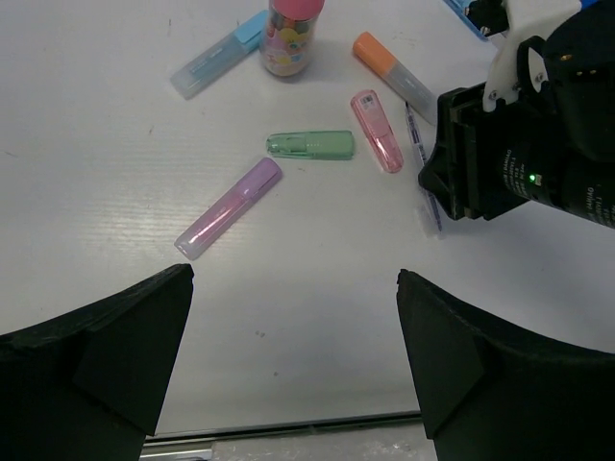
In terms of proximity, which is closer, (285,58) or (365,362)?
(285,58)

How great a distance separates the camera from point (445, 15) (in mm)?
409

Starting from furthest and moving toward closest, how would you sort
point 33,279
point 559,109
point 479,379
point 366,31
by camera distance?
1. point 366,31
2. point 33,279
3. point 559,109
4. point 479,379

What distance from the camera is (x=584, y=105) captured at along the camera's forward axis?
163mm

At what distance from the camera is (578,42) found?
0.157 m

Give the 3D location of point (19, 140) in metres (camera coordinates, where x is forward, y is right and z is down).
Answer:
(0.322, -0.248, -0.081)

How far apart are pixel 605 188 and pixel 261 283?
26.3 centimetres

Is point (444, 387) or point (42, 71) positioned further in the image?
point (42, 71)

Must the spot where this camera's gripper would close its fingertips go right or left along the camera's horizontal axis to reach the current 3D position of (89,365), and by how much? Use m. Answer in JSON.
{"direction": "left", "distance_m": 0.041}

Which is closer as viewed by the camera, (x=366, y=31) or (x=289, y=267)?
(x=289, y=267)

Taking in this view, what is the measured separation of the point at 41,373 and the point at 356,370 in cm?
33.0

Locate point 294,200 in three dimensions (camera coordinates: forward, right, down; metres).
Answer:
(0.364, -0.012, -0.032)

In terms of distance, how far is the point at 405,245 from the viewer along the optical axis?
38.1 centimetres

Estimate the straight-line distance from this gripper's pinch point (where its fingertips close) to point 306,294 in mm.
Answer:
214

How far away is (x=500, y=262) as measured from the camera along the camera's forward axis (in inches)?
15.72

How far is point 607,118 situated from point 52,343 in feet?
0.696

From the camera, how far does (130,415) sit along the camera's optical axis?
0.328 ft

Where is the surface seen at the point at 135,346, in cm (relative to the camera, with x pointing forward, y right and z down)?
(10.3, -4.7, 3.1)

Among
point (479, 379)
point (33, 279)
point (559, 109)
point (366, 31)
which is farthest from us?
point (366, 31)

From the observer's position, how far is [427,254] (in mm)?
385

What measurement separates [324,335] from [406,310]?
238 mm

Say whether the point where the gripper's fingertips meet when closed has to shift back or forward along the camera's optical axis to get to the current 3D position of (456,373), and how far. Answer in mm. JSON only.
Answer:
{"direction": "back", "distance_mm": 60}

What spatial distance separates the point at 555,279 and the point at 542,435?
1.384 ft

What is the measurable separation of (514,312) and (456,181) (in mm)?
198

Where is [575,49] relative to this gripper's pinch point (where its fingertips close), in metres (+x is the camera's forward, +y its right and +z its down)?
(0.007, 0.118, -0.094)

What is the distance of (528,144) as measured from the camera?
23.4 cm

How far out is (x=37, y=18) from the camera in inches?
13.07
